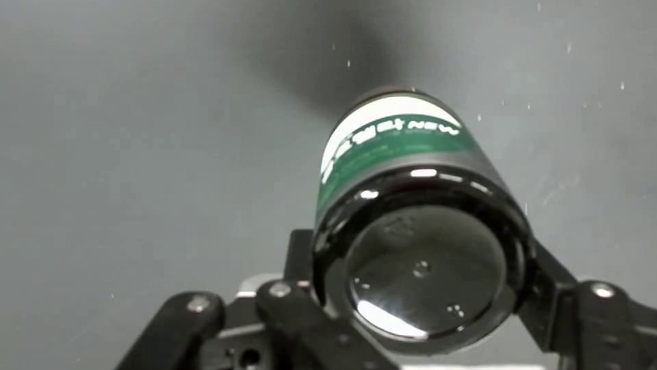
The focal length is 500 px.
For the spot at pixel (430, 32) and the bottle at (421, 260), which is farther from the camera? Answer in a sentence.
Comparing the bottle at (421, 260) and the spot at pixel (430, 32), the more distant object is the spot at pixel (430, 32).

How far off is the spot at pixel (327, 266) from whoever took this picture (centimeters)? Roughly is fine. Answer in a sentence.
The depth of the spot at pixel (327, 266) is 14 cm.

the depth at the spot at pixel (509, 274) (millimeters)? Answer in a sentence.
The estimated depth of the spot at pixel (509, 274) from the camera is 137 mm.

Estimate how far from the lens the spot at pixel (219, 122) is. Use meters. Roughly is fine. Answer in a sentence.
From the viewpoint of this photo, the spot at pixel (219, 122) is 0.32 m away.

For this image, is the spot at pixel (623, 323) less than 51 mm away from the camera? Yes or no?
No

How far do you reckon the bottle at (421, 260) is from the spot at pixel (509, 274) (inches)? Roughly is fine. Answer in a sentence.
The 3D distance between the bottle at (421, 260) and the spot at pixel (509, 274) comes to 1 in.

